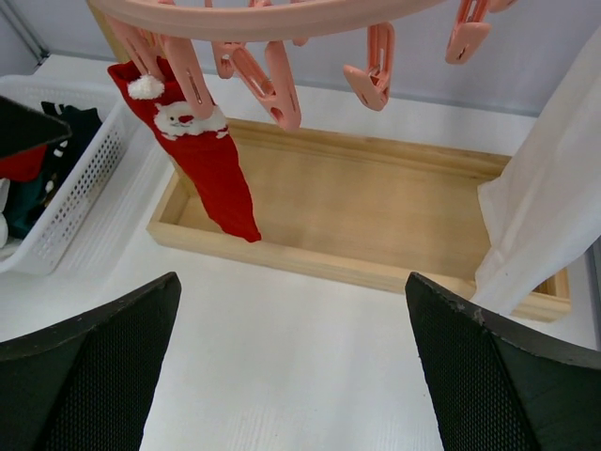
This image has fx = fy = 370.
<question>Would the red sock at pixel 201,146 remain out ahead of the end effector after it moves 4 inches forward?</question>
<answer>yes</answer>
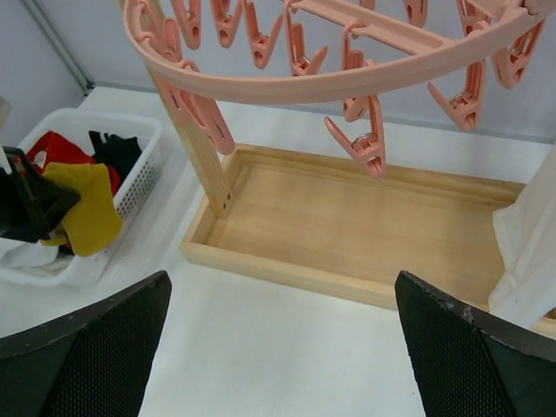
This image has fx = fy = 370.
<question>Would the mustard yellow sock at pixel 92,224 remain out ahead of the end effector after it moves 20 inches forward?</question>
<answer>no</answer>
